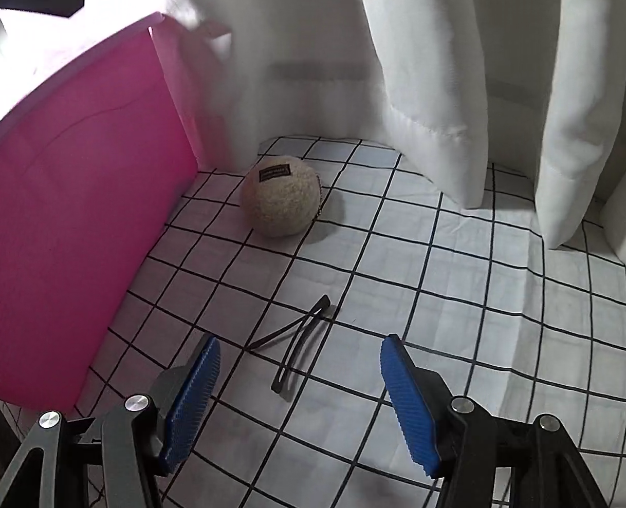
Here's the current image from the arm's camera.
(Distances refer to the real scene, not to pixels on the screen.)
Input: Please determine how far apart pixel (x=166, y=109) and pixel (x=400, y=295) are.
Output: Around 26.0 cm
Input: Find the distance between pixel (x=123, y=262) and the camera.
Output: Around 23.6 cm
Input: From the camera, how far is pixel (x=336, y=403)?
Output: Around 16.8 cm
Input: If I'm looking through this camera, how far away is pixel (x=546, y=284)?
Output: Around 18.4 cm
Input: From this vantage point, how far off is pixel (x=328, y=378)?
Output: Around 17.8 cm
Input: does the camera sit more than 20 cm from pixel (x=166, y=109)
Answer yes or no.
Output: Yes
